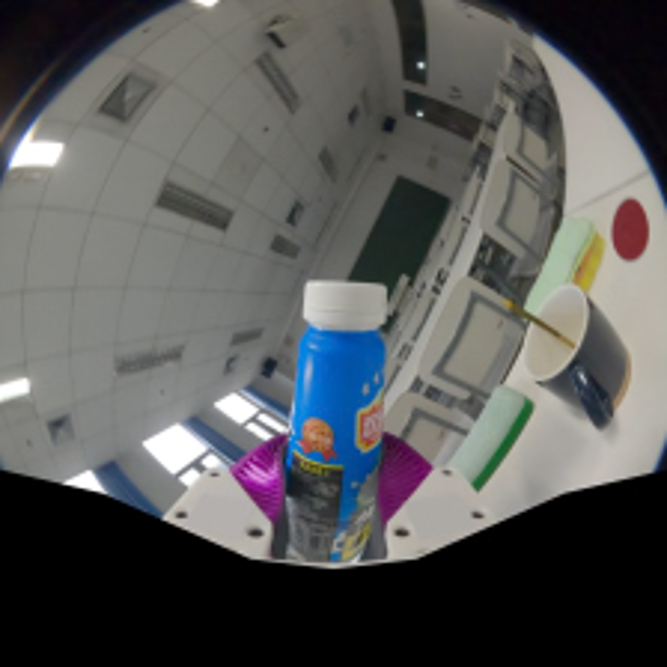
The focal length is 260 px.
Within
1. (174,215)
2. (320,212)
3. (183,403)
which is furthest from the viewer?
(320,212)

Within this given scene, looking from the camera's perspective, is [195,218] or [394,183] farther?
[394,183]

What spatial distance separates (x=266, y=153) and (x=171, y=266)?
6.859ft

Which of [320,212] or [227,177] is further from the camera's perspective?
[320,212]

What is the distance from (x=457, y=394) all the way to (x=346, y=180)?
22.129 feet

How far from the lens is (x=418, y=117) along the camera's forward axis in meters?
5.599

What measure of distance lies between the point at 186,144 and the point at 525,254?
118.25 inches

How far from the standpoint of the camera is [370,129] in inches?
222.38

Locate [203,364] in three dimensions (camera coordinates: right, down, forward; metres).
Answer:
(-2.218, 0.548, 4.048)

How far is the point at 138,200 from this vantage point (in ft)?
5.509

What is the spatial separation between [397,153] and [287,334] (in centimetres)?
642.7

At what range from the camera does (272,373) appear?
643.8 centimetres

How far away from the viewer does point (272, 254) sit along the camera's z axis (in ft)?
15.225

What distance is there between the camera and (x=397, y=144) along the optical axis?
21.144 ft

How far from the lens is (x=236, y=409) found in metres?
5.332

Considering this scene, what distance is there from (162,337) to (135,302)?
75.6 centimetres

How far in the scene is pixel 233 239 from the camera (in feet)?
11.288

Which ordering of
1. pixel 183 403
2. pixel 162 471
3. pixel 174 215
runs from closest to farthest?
pixel 174 215
pixel 162 471
pixel 183 403

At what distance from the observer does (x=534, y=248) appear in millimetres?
912

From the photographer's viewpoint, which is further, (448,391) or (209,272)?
(209,272)

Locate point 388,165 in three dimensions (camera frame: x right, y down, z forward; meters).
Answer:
(1.642, -5.032, 6.551)

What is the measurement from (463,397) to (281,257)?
4735 millimetres

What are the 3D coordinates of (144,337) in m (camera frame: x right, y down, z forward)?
(-2.292, 0.064, 2.540)
